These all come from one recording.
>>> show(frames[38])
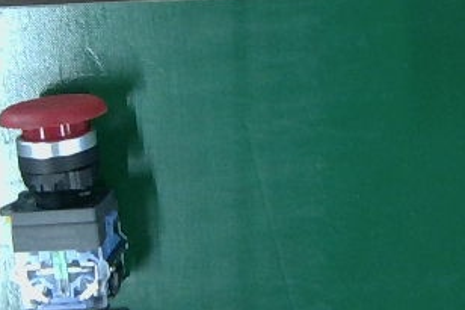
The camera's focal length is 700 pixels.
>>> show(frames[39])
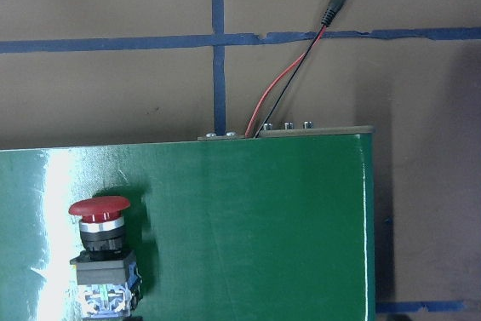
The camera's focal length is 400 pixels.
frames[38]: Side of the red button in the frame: left.
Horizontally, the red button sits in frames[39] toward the left.
